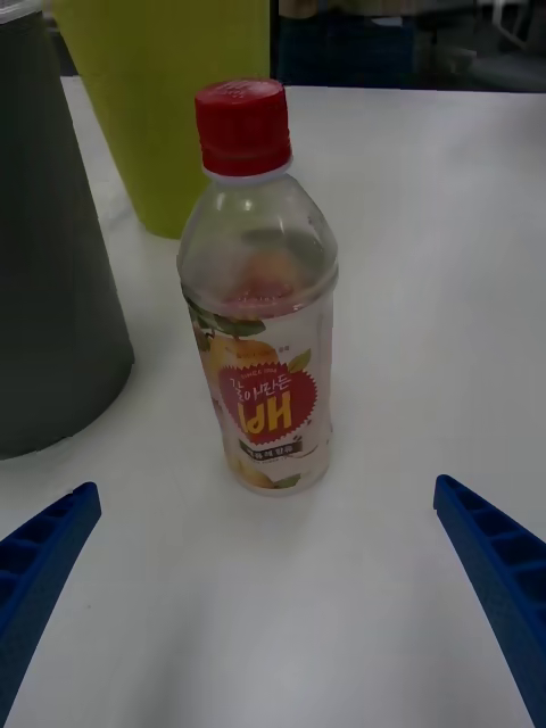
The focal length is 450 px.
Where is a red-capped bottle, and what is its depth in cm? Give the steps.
Pixel: (258, 296)
Opposite edges: (181, 287), (334, 287)
Size in the image = 334 − 181 = 153 px
True size ≈ 6.3 cm
Depth = focal length × true size ÷ size in the image = 450 × 6.3 ÷ 153 = 18.5 cm
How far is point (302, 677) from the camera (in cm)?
20.6
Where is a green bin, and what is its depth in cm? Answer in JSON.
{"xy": [171, 102], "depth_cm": 37.7}
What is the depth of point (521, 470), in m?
0.266
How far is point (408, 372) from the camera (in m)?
0.327
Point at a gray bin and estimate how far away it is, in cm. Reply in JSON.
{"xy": [51, 261], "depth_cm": 23.5}
